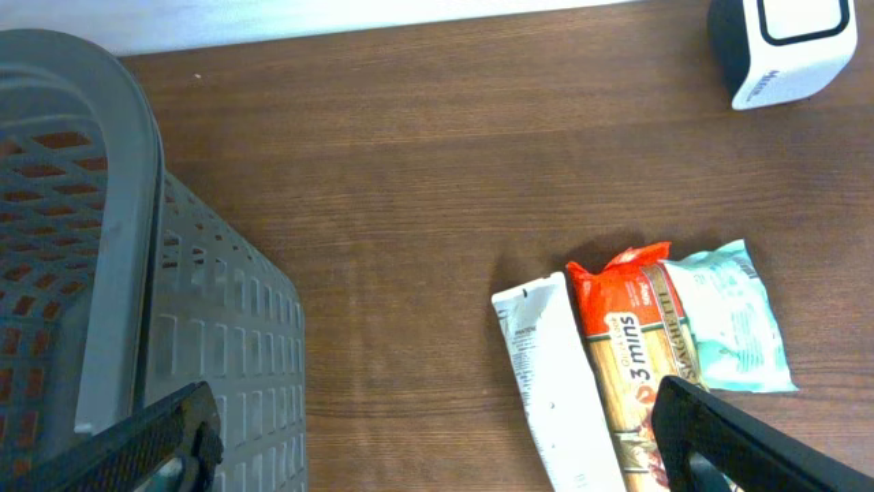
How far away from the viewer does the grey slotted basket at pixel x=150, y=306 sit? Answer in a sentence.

Relative to the camera, the grey slotted basket sits at a depth of 14.8 centimeters.

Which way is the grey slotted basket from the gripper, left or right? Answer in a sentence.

To center on the grey slotted basket, the arm must translate left.

